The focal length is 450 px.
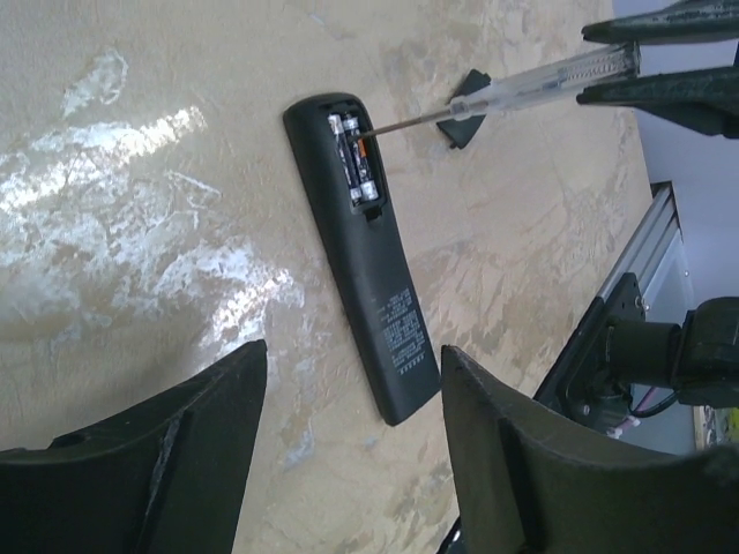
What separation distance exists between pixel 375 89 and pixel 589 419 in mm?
358

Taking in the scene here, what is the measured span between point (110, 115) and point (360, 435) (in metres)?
0.199

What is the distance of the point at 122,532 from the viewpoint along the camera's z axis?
6.4cm

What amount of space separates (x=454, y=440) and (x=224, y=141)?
6.38 inches

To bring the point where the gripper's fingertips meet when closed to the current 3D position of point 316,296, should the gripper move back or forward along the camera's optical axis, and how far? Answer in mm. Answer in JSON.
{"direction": "forward", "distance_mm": 90}

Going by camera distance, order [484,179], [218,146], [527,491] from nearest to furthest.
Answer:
[527,491]
[218,146]
[484,179]

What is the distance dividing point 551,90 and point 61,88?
18.0cm

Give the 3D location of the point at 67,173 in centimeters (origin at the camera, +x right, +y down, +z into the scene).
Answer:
(-11.4, -4.0, 16.4)

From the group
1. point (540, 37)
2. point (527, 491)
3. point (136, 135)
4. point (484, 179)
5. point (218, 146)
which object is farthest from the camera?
point (540, 37)

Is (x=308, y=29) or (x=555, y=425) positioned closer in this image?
(x=555, y=425)

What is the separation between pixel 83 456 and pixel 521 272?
35.1cm

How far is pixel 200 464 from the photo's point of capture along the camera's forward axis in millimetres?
92

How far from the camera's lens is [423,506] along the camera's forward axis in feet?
0.965

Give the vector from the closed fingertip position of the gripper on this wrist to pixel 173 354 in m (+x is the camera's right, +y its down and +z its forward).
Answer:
(-0.078, 0.007, 0.041)

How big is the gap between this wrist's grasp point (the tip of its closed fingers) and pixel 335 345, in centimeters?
9.9

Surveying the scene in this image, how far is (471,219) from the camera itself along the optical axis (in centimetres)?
32.6

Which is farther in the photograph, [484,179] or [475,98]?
[484,179]

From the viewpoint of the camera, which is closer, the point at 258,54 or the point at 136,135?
the point at 136,135

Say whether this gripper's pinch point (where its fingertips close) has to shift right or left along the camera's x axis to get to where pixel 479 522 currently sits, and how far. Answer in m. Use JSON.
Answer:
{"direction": "right", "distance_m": 0.030}

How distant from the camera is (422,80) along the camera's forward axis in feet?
0.955

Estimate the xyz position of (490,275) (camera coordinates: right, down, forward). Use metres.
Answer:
(0.086, -0.004, 0.343)

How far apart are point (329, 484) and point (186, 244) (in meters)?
0.148

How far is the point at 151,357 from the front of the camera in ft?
0.603

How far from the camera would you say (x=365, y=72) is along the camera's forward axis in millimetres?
259

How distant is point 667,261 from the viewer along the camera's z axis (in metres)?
0.604

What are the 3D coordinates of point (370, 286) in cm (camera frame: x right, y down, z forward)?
(-0.4, 0.3, 24.0)

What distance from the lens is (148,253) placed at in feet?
0.600
